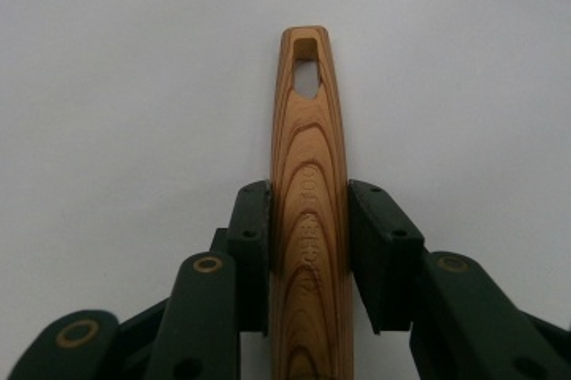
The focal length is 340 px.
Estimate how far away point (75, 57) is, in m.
0.121
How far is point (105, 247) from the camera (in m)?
0.108
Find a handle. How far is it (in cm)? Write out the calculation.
Pixel: (310, 197)
Edges: (273, 203), (346, 203)
Apparent size = 346 − 273 = 73 px
Actual size ≈ 1.8 cm
Depth = focal length × actual size / apparent size = 340 × 1.8 / 73 = 8.4 cm
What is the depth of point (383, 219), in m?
0.074
